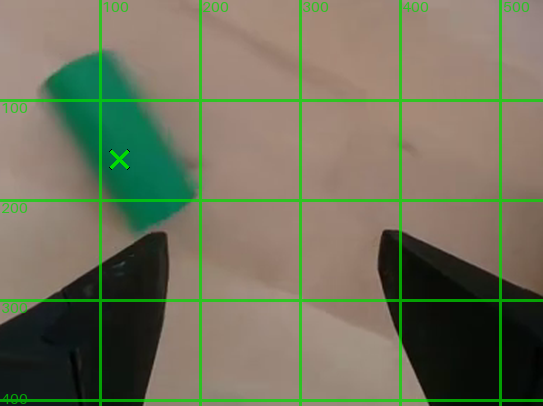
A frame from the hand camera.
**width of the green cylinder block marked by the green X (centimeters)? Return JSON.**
{"answer_cm": 2.6}

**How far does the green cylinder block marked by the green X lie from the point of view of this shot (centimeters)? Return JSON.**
{"answer_cm": 15.0}

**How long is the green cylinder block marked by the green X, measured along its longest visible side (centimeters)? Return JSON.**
{"answer_cm": 5.9}

